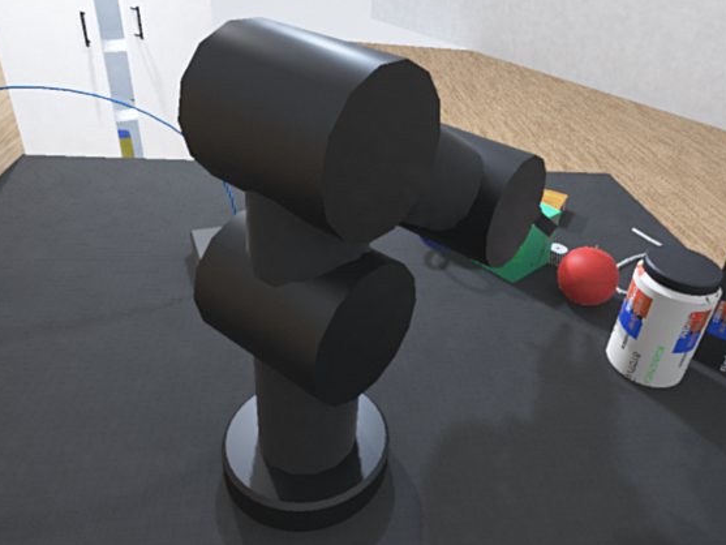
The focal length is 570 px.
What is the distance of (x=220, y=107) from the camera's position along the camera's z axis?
12.93 inches

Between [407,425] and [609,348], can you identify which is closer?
[407,425]

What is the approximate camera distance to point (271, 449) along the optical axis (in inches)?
18.53

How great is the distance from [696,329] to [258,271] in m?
0.46

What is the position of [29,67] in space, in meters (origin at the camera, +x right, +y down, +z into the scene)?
(-1.038, -0.644, 1.886)

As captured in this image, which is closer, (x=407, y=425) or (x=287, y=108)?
(x=287, y=108)

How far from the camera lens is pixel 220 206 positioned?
922 millimetres

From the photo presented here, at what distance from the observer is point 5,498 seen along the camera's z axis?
49.2 cm

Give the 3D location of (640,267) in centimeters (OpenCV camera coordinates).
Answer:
(30.0, -0.5, 59.4)

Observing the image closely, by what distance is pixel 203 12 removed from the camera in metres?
2.21

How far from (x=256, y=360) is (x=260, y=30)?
0.750ft

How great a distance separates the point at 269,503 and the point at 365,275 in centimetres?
21.2

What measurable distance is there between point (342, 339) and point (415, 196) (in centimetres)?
10.4

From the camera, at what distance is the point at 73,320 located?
0.68 meters

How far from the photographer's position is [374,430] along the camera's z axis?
0.52 metres

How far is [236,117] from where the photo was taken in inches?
12.68

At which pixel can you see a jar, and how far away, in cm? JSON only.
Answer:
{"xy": [665, 314], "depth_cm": 56.6}
